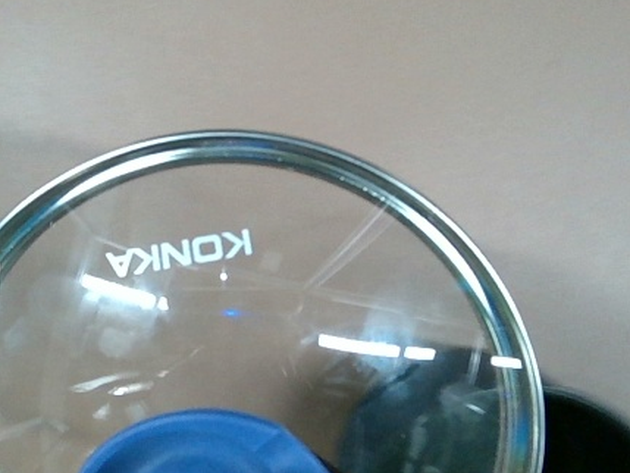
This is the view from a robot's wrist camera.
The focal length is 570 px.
**Is pixel <176, 413> further back in the scene than pixel <203, 22>?**
No

**depth of pixel <344, 463>**
28.4 cm

**What's the depth to pixel <384, 332>?**
30.1 cm

**I'd like the distance from the camera to pixel <620, 351>.**
36.9 cm

**What is the distance between the camera and pixel <11, 187>?**
33.1 cm

**Estimate how far from the lens pixel <397, 460> is.**
25.3 cm

